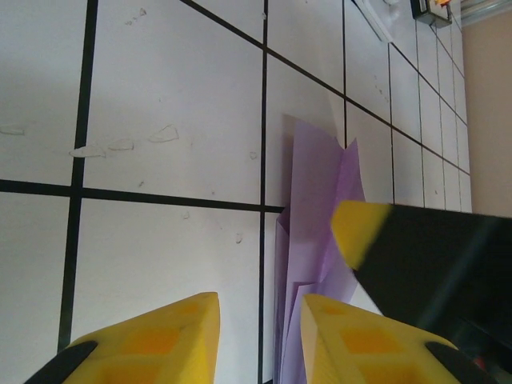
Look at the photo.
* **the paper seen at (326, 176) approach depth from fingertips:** 15 cm
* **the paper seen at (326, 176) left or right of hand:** Right
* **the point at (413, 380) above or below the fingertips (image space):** Below
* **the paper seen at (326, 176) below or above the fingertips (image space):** Above
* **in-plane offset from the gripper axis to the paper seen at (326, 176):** Right by 5 cm, down by 2 cm
